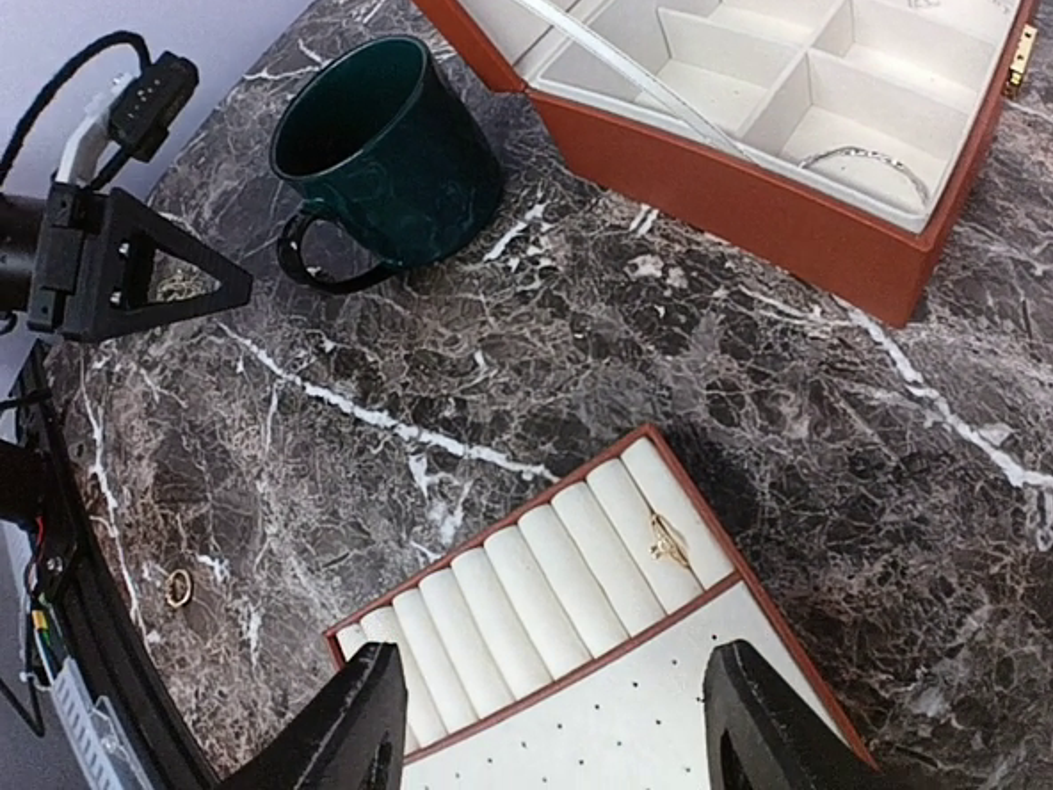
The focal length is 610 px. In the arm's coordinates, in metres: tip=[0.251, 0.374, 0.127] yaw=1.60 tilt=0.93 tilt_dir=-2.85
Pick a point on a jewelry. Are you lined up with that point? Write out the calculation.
Jewelry: pixel (902, 168)
Going straight down, the gripper lands at: (657, 652)
Offset right in the picture ≈ 0.120 m
Offset up in the picture ≈ 0.176 m
Picture right, in the arm's axes = (cos(yaw), sin(yaw)) = (cos(1.60), sin(1.60)) = (-0.029, 1.000)
Picture up, in the arm's axes = (-sin(yaw), cos(yaw)) = (-1.000, -0.029)
Move = offset right × picture right + offset up × picture up = 0.120 × (-0.029, 1.000) + 0.176 × (-1.000, -0.029) = (-0.179, 0.115) m
New position = tip + move = (0.251, 0.374) + (-0.179, 0.115) = (0.072, 0.489) m
Distance to move = √((-0.179)² + 0.115²) = 0.213 m
Lined up (within 0.02 m)? 0.213 ≥ 0.02, so no
